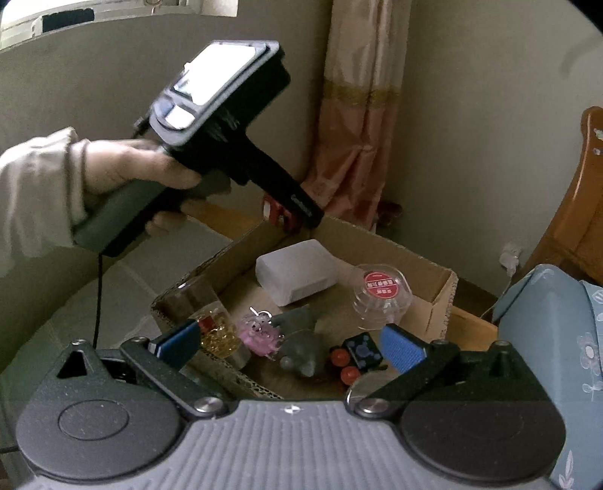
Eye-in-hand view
Q: How far is the red label near column 380, row 284 away from the white plastic block near column 296, row 271, in cm? Digits only.
A: 10.0
Q: Does the spot at pixel column 114, row 404 lie farther from the camera than the white plastic block near column 296, row 271? (Y/N)
A: N
Q: Based on this photo, what's the distance between the spot at pixel column 453, row 264 and the spot at pixel column 143, row 226, in cm? Digits only.
A: 126.8
Q: Less than 20 cm from the camera: is that where the red label near column 380, row 284 is? (Y/N)
A: N
Q: Can you tell me which is farther away, the spot at pixel column 101, row 67 or the spot at pixel column 453, row 264?
A: spot at pixel column 453, row 264
